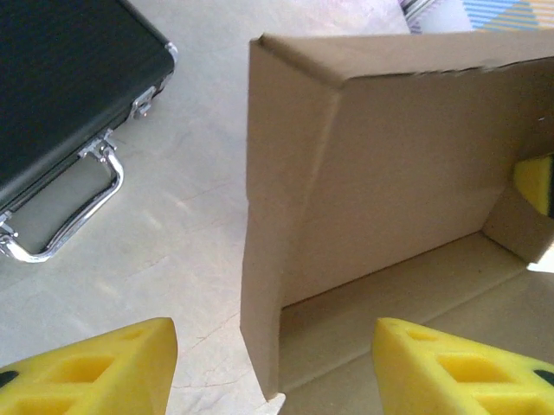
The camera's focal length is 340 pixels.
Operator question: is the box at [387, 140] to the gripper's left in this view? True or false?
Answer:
false
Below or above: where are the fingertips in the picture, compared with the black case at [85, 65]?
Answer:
below
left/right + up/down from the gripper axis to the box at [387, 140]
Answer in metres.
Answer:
right 0.052, up 0.033
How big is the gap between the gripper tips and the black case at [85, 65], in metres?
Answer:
0.245
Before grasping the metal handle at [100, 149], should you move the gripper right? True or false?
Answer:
false
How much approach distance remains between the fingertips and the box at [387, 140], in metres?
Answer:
0.084
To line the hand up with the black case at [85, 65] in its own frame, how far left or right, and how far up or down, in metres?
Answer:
left 0.135, up 0.059
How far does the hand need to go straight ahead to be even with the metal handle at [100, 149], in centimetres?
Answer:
19.6
